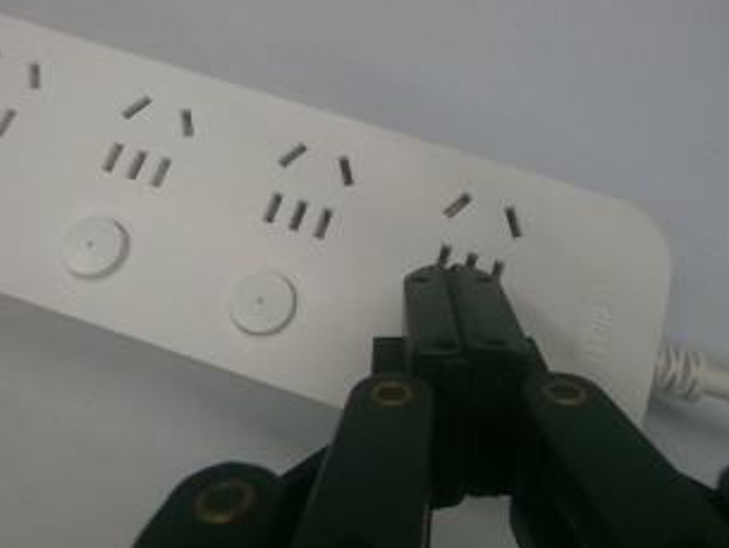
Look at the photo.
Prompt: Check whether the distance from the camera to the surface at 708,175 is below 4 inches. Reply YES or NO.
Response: NO

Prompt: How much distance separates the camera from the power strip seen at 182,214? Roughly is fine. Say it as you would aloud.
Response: five inches

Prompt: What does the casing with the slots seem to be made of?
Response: It seems to be made of white plastic.

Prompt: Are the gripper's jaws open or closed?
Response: Closed

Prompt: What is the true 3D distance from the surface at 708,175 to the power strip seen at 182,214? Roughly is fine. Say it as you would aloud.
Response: six inches

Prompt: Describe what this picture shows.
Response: A dark gripper is held over a white power strip with several sockets and round buttons, lying on a plain pale surface.

